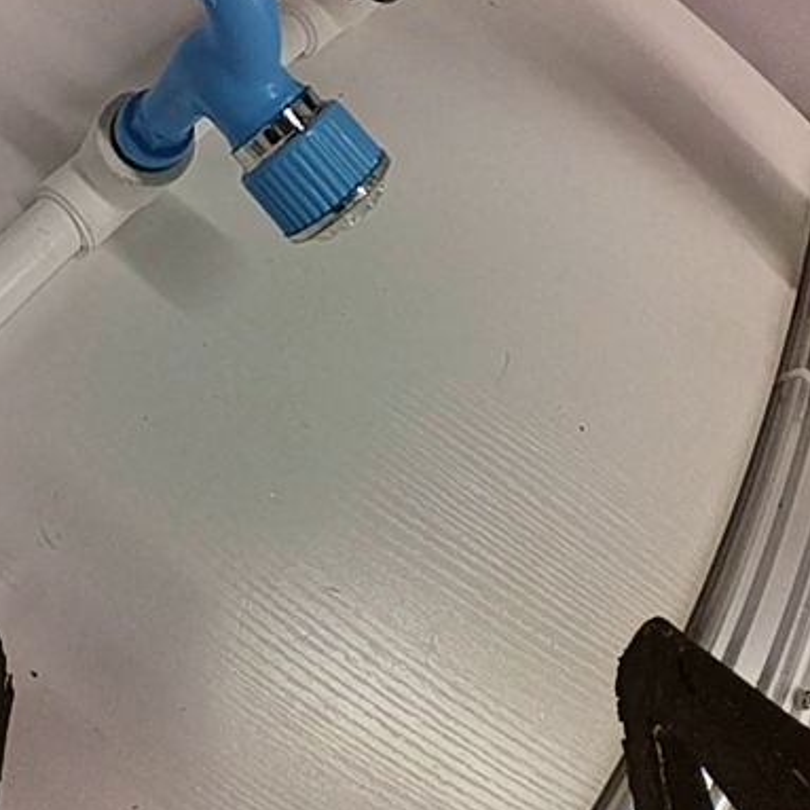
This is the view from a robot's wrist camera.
The light blue faucet lies ahead of the gripper tips, along the gripper axis, by 12.7 centimeters.
In the gripper's frame, the light blue faucet's up/down displacement from the approach line is 3.8 centimeters up.
